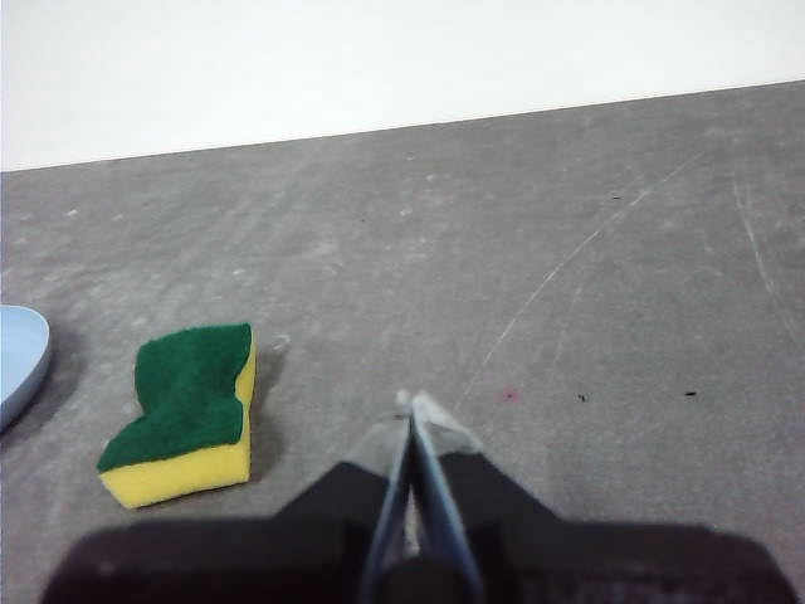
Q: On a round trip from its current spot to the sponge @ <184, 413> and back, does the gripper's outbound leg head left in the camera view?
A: yes
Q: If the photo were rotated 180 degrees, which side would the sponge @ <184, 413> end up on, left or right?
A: right
